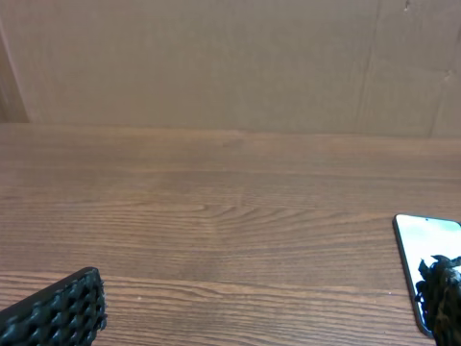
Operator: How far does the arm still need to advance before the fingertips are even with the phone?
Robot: 211 millimetres.
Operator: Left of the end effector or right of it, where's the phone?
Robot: Right.
